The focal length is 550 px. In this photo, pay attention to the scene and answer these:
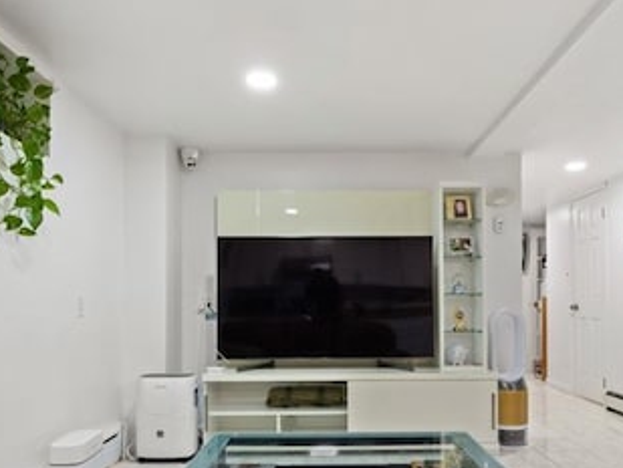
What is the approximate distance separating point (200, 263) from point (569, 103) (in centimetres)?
295

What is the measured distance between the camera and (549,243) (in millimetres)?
7033

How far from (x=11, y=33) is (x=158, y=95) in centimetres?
89

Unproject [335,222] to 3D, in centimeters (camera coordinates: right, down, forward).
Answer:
(20, -7, 444)

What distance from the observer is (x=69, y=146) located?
333 centimetres

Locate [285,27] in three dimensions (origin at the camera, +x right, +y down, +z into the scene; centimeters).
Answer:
(-12, -93, 264)

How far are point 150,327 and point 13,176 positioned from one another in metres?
1.77

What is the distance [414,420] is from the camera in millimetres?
3889

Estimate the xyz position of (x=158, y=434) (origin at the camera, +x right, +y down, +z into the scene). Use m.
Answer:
(-1.06, 1.40, 3.67)

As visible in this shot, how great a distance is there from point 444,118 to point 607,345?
128 inches

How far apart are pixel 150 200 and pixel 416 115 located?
2.04 meters

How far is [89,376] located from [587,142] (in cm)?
400

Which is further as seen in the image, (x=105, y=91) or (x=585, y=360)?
(x=585, y=360)

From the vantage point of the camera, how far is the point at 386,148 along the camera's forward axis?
456 centimetres

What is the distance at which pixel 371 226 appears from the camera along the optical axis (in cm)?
445

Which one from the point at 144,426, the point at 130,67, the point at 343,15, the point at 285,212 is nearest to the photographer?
the point at 343,15

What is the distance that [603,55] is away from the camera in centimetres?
282

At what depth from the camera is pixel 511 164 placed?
4.65 meters

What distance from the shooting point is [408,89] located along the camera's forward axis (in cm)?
337

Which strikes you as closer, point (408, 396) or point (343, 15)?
point (343, 15)

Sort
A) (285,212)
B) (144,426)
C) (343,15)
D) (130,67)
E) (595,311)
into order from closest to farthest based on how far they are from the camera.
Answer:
(343,15) → (130,67) → (144,426) → (285,212) → (595,311)

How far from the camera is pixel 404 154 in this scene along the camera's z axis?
15.3 ft
